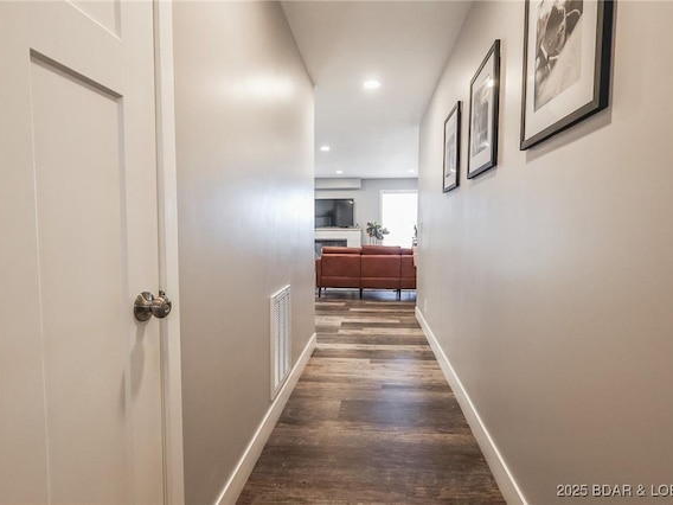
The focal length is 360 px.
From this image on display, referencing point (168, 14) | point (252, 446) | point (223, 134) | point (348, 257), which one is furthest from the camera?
point (348, 257)

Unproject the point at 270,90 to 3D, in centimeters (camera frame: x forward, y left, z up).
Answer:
(191, 35, 86)

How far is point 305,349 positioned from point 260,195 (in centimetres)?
156

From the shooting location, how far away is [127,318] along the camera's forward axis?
826 mm

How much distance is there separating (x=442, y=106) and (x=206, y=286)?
2.62 meters

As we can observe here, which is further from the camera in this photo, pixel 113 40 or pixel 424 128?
pixel 424 128

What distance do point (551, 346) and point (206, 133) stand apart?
1.32 m

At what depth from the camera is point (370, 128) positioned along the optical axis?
4824mm

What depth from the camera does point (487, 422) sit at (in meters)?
1.70

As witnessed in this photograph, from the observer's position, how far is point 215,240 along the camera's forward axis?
128cm

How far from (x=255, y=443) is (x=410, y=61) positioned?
283 cm

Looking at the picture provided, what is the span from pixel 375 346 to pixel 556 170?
2.59 meters

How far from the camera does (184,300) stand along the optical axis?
1.08m

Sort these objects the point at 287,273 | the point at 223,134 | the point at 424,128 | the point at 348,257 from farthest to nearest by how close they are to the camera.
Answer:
the point at 348,257 → the point at 424,128 → the point at 287,273 → the point at 223,134

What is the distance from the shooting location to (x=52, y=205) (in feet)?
2.07

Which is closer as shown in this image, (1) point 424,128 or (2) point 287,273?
(2) point 287,273

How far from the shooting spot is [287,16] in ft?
7.26

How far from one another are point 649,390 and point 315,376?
2.25 meters

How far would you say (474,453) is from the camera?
1762mm

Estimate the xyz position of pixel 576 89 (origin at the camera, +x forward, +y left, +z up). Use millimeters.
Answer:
(922, -632, 429)

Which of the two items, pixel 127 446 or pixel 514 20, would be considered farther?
pixel 514 20

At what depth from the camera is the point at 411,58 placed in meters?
2.77

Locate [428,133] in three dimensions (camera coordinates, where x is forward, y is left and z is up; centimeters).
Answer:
(385, -100, 129)
